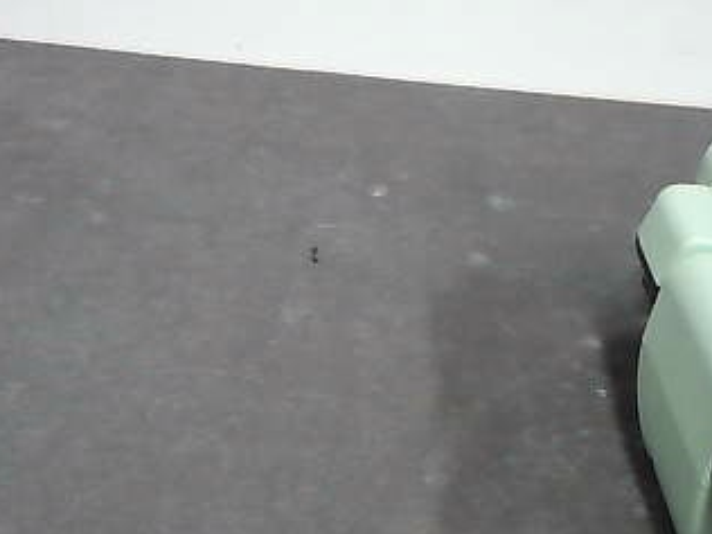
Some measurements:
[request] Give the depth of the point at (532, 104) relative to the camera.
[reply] Estimated at 26.9 inches.
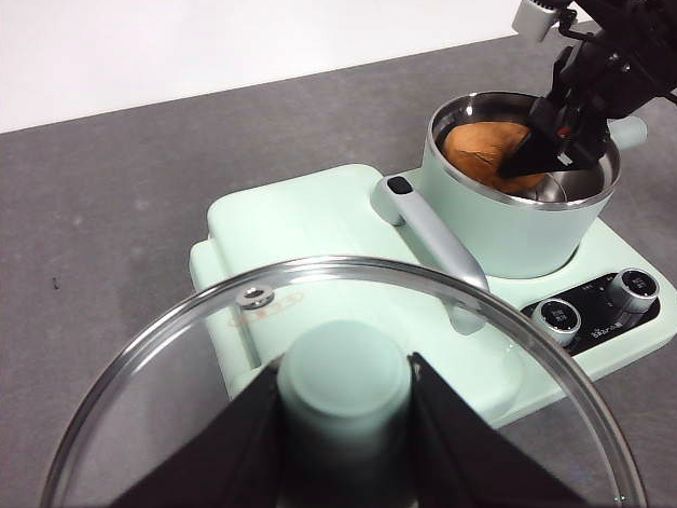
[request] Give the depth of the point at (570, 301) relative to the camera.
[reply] Estimated at 15.6 inches.
